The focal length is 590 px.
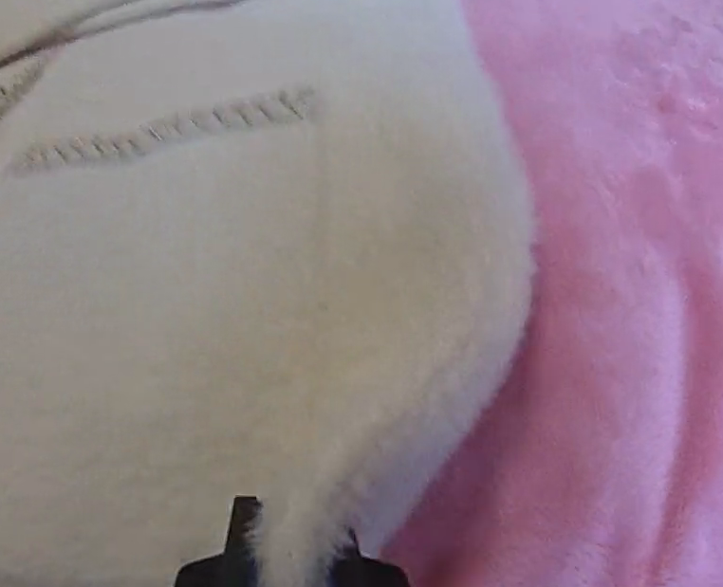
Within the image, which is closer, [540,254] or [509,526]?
[509,526]

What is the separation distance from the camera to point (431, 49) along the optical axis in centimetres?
23.6

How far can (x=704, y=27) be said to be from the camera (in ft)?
0.778

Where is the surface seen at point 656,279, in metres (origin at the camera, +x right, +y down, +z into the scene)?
(0.091, -0.007, 0.163)

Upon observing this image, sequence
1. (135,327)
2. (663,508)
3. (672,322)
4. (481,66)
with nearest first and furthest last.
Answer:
(663,508)
(672,322)
(135,327)
(481,66)

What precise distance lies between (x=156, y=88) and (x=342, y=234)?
0.465ft

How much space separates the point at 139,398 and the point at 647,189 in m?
0.180

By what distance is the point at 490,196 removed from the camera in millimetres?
179

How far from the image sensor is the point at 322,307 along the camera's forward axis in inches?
6.64

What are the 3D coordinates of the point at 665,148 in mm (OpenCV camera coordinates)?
(114, -56, 192)

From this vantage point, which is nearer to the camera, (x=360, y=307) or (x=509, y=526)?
(x=509, y=526)

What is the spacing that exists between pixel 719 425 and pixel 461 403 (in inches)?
2.99

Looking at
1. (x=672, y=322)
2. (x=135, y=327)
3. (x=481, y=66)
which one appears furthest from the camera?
(x=481, y=66)

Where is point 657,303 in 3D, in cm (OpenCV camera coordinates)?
(8.9, 0.1, 15.9)

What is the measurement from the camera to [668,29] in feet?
0.781

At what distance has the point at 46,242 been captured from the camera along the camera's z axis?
0.204m

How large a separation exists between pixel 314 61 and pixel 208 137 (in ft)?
0.201

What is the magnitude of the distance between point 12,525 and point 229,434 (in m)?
0.078

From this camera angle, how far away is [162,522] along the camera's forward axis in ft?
0.466

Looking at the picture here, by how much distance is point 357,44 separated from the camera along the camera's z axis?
24.6 cm

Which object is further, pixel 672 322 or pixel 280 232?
pixel 280 232

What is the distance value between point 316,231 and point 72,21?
312mm

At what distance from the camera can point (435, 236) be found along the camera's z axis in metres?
0.174
